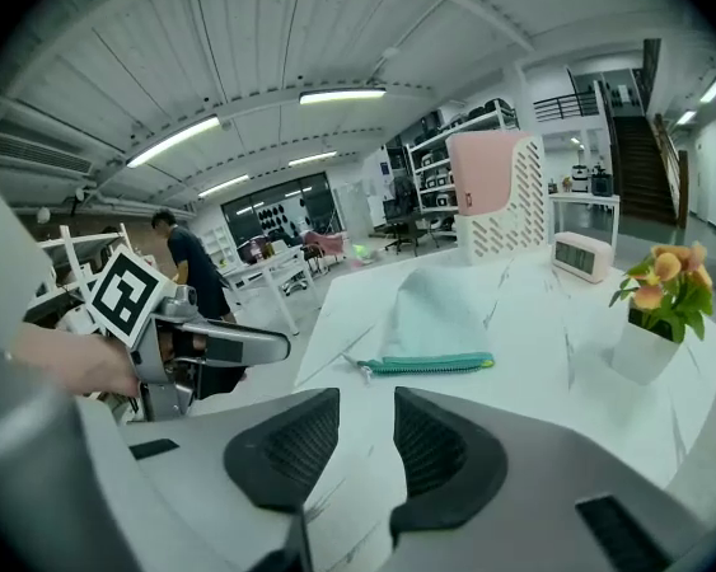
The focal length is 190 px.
<question>Estimate the real-world distance between the pink perforated basket at (499, 195) and the pouch at (443, 314). A rough figure will do.</question>
<answer>35 centimetres</answer>
<question>Which is closer to the camera if you compare the pink perforated basket at (499, 195) and the pouch at (443, 314)?</question>
<answer>The pouch</answer>
<question>I want to know how far pixel (279, 202) is from the camera. A rough figure will do.</question>
<answer>483 centimetres</answer>
<question>How far back from the lens is pixel (495, 284)? A rough figure will do.</question>
<answer>34 centimetres</answer>
